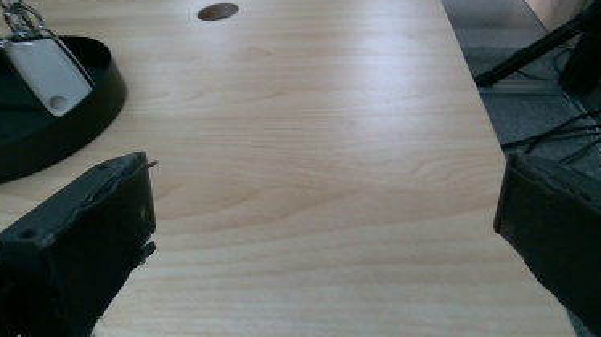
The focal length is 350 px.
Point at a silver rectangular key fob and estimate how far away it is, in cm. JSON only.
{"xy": [55, 76], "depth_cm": 26.1}
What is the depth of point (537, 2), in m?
1.65
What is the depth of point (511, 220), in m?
0.08
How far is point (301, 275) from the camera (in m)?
0.17
